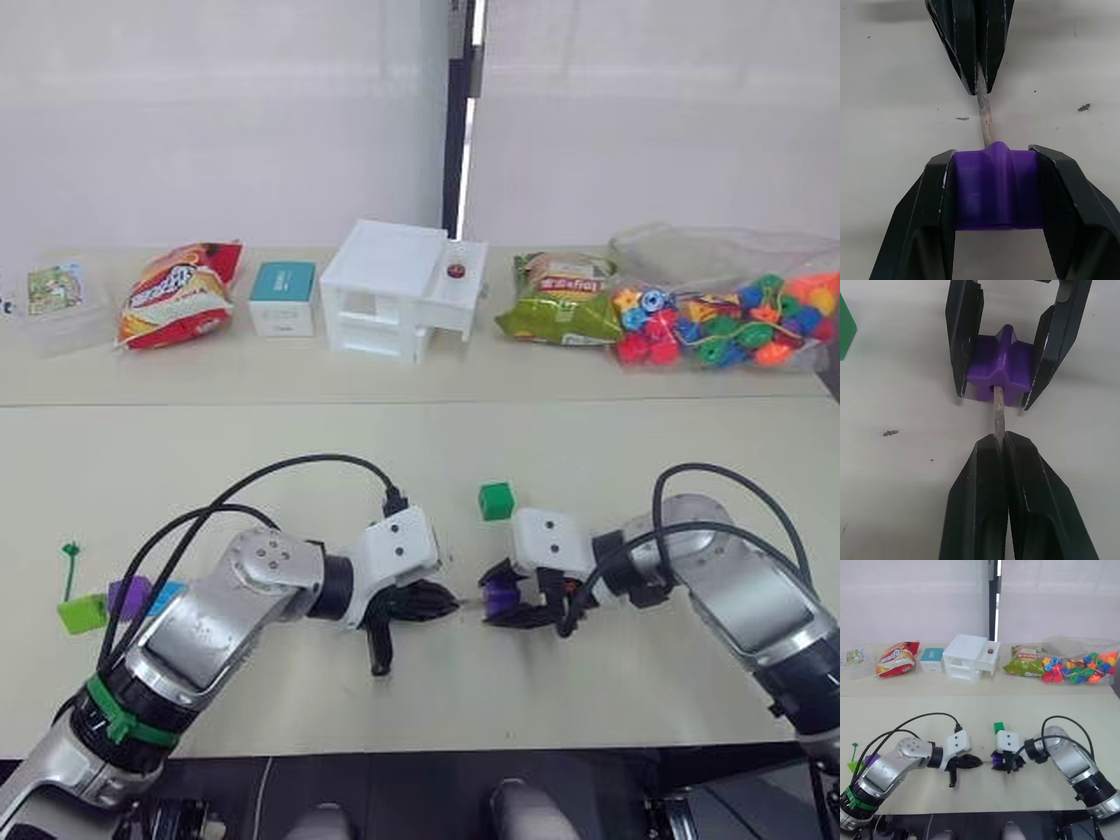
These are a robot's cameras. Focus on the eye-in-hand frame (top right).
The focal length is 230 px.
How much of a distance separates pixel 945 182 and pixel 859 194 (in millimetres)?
48

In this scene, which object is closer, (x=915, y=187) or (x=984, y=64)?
(x=915, y=187)

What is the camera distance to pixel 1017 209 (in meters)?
0.079

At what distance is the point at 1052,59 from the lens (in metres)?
0.121

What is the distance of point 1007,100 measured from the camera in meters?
0.111

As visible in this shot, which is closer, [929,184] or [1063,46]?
[929,184]

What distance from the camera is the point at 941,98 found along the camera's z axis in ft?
0.367

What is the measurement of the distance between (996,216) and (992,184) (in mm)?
10

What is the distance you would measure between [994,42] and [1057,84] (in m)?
0.043

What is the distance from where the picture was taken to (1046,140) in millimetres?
106

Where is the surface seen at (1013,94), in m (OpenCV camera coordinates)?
(0.016, -0.022, 0.112)

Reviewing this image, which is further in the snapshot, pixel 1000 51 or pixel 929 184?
pixel 1000 51

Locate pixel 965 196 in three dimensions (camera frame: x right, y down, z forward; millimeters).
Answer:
(-5, 20, 79)

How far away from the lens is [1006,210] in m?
0.074

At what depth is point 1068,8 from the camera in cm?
13.2

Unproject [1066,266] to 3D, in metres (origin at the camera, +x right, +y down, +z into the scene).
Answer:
(0.024, 0.035, 0.065)

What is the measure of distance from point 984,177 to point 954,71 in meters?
0.061

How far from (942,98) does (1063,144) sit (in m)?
0.061

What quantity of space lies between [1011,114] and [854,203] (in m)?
0.078

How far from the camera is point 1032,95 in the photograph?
0.370 ft

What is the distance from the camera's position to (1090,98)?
0.115 metres
